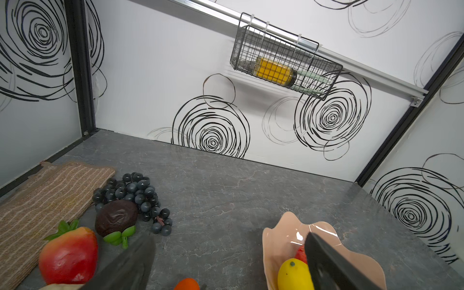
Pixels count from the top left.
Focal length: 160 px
Input: Passing an item from the spot of the dark round fruit seen at <157, 227> to the spot of the strawberry seen at <68, 254>, which image direction does it move: right or left? Format: JSON
Output: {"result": "left"}
Input: In this photo, which way should my eyes move to go from the dark round fruit seen at <157, 227> to the strawberry seen at <68, 254>, right or left? Format: JSON
Output: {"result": "left"}
Input: If the hand sits mid-frame, which side of it, right or left, has more room to spare because of the wrinkled dark brown fruit seen at <116, 216>? Format: JSON
Output: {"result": "right"}
